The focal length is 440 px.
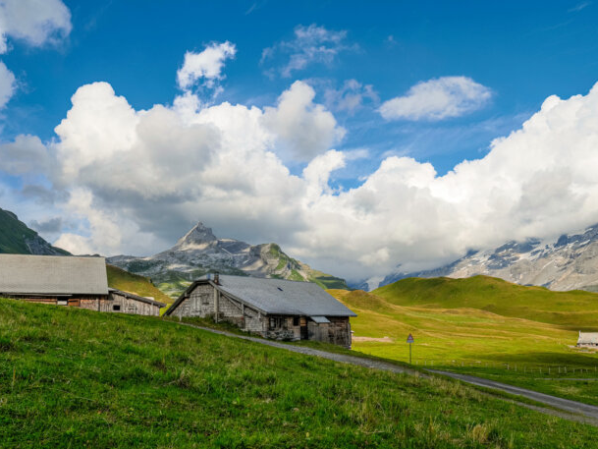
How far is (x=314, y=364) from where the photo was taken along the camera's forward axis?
79.0 ft

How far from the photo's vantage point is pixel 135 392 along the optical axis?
38.6ft

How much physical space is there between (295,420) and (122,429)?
15.1 feet

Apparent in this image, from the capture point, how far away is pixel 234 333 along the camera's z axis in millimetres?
49877

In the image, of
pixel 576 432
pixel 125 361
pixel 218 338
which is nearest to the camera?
pixel 125 361

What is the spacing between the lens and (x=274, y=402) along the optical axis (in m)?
13.0

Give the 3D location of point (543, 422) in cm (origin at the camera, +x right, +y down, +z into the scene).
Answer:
(1022, 833, 1854)

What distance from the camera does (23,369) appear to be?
11225 millimetres

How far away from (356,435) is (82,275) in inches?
2283

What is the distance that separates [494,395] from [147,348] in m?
24.6

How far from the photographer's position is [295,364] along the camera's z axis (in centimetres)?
2296

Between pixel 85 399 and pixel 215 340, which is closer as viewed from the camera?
pixel 85 399

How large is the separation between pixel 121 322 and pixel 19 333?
12.7 m

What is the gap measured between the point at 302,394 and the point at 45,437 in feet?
25.1

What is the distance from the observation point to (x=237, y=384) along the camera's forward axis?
14.3 m

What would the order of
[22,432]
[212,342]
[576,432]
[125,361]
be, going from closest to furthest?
[22,432] < [125,361] < [576,432] < [212,342]

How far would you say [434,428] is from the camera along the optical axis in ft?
39.4

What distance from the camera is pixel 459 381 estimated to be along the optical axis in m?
32.1

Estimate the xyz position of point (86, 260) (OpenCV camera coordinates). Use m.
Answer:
(-30.66, 5.33, 63.26)

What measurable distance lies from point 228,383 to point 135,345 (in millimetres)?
5327

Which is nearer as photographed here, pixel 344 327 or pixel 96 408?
pixel 96 408

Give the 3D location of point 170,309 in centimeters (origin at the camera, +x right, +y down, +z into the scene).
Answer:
(-1979, 1320, 6740)

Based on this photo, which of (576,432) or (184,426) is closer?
(184,426)
